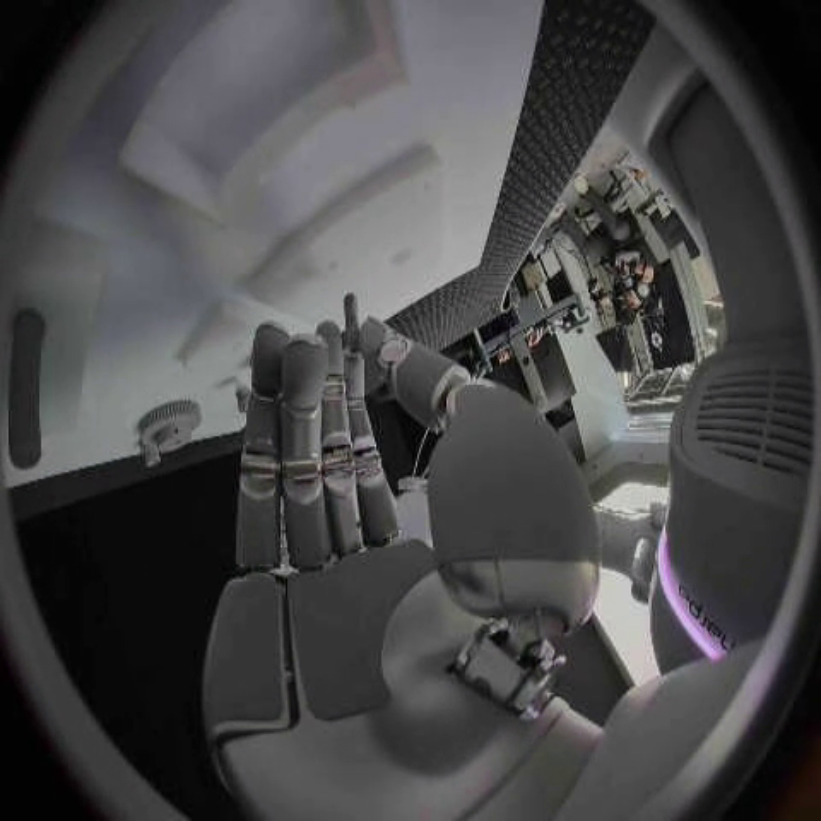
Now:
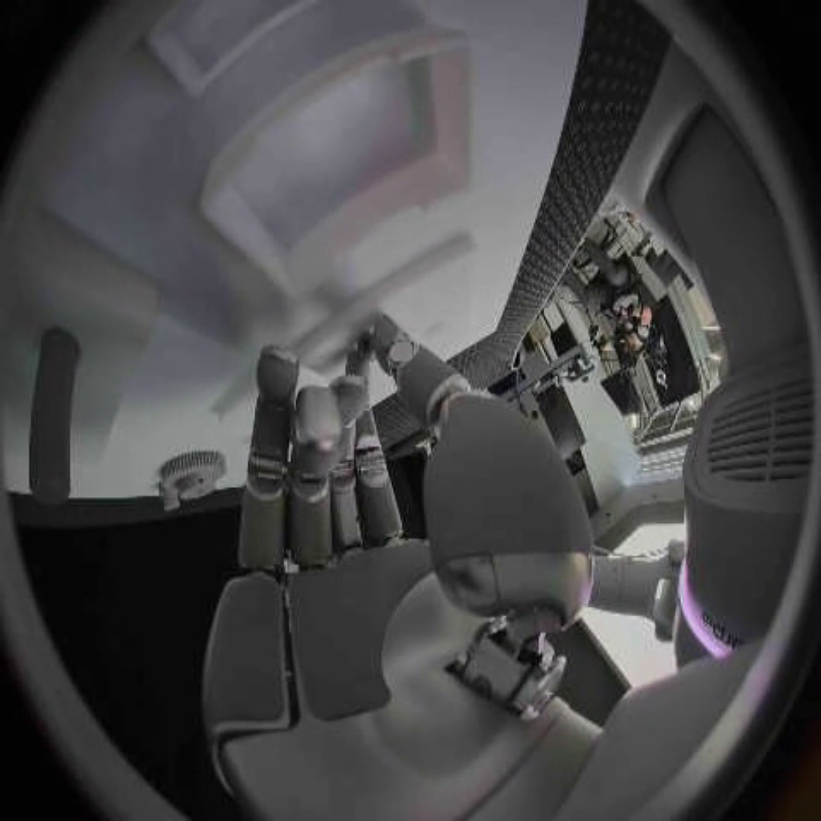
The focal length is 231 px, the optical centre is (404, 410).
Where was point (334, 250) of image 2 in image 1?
[271, 173]
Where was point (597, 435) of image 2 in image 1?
[588, 387]
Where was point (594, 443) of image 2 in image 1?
[584, 395]
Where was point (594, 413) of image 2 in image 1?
[586, 365]
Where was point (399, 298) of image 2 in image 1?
[356, 221]
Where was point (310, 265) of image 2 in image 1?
[248, 193]
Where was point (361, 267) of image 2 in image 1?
[306, 189]
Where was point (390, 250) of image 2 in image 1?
[336, 167]
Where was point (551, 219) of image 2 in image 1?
[536, 143]
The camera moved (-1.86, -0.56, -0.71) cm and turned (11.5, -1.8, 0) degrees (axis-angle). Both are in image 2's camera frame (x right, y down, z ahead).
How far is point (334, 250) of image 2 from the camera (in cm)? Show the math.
In image 1: (271, 173)
Lens distortion: too large to triangulate
Depth by eye ≈ 7.9 cm
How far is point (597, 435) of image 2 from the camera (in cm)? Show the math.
In image 1: (588, 387)
Lens distortion: too large to triangulate
Depth by eye ≈ 258.9 cm
